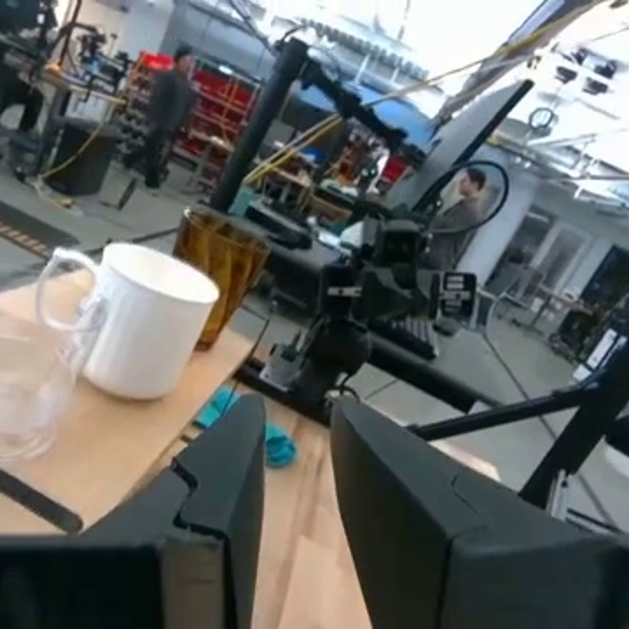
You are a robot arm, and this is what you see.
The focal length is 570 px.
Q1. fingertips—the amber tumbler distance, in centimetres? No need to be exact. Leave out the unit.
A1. 44

